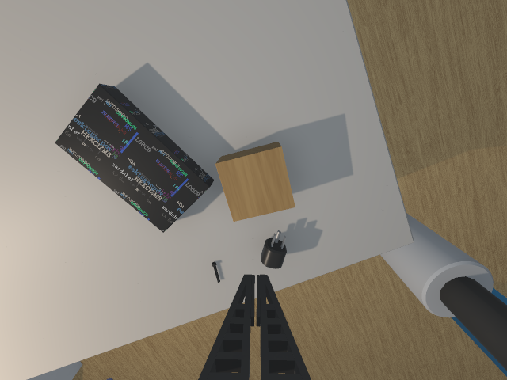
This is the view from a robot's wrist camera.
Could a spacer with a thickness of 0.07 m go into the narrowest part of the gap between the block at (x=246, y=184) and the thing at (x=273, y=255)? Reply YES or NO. NO
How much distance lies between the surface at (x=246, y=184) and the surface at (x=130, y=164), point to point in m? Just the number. 0.13
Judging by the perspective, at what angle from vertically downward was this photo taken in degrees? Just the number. 18
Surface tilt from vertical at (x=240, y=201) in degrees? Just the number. 90
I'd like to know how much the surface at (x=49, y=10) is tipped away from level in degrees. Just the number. 0
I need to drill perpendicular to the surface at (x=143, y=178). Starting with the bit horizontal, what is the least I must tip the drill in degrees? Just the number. 90
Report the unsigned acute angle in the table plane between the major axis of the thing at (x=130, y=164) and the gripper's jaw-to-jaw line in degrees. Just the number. 45
